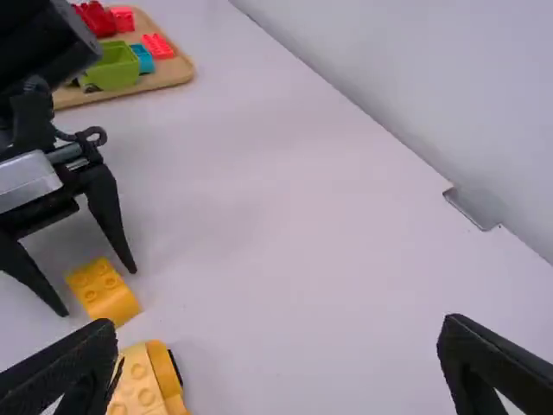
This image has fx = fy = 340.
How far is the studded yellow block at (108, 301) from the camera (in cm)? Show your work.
Actual span ≈ 5.6 cm
Edge pixels: (84, 265), (123, 323)
Apparent span = √((123 − 84)² + (323 − 265)²) = 70 px
Distance from the camera = focal length × actual span ÷ apparent span = 340 × 5.6 ÷ 70 = 27.2 cm
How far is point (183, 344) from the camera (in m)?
0.255
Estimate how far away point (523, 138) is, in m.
0.356
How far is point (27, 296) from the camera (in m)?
0.264
